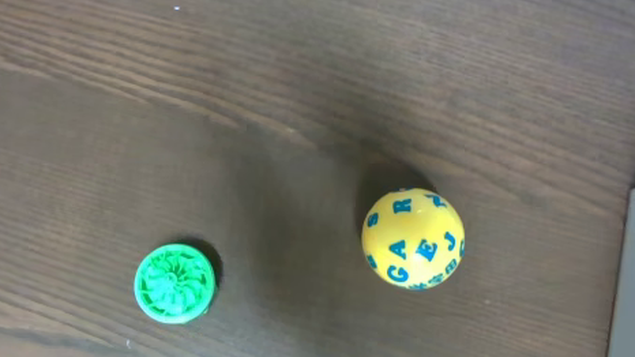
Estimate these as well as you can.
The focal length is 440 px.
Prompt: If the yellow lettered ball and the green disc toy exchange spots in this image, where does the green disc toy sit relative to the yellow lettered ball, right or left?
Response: Right.

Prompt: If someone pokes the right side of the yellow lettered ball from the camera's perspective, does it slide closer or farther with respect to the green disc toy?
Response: Closer.

